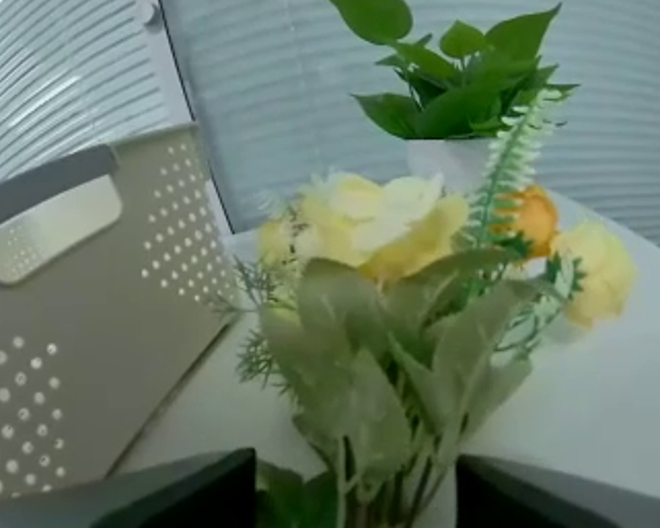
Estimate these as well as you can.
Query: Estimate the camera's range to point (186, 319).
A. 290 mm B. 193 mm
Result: B
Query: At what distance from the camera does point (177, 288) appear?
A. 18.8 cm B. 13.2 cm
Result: A
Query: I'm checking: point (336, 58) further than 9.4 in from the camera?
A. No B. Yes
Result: B
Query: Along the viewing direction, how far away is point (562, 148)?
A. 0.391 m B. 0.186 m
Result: A
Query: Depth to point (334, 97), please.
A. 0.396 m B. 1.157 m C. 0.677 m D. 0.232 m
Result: A
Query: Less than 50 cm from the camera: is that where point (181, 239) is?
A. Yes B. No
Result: A
